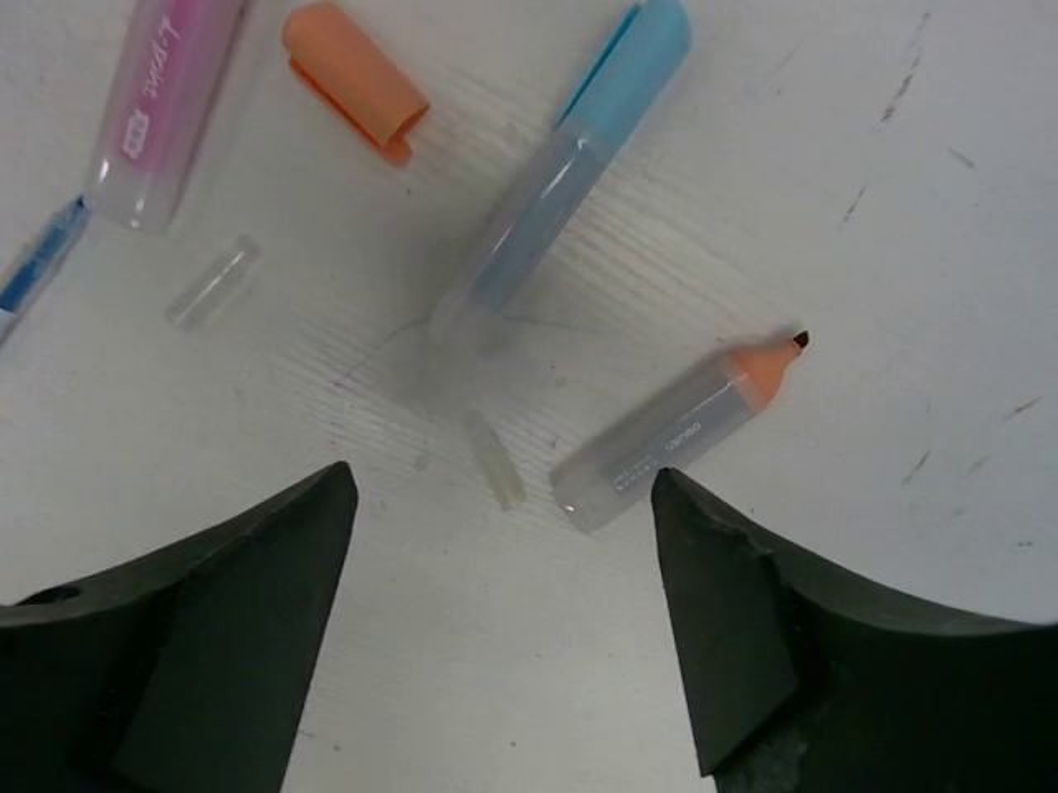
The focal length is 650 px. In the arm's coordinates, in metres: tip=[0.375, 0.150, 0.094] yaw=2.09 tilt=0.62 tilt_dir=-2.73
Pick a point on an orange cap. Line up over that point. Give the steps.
Orange cap: pixel (336, 56)
Going straight down, the gripper lands at: (495, 392)
Error right in the picture: about -0.044 m
Error up in the picture: about 0.101 m
Picture right, in the arm's axes = (cos(yaw), sin(yaw)) = (cos(2.09), sin(2.09)) = (-0.496, 0.868)
Picture up, in the arm's axes = (-sin(yaw), cos(yaw)) = (-0.868, -0.496)
Move = error right * picture right + error up * picture up = -0.044 * (-0.496, 0.868) + 0.101 * (-0.868, -0.496) = (-0.066, -0.088) m
Goal = tip + move = (0.375, 0.150) + (-0.066, -0.088) = (0.309, 0.062) m
Length of the move = sqrt((-0.066)^2 + (-0.088)^2) = 0.110 m
Already lined up (within 0.02 m)? 0.110 >= 0.02, so no
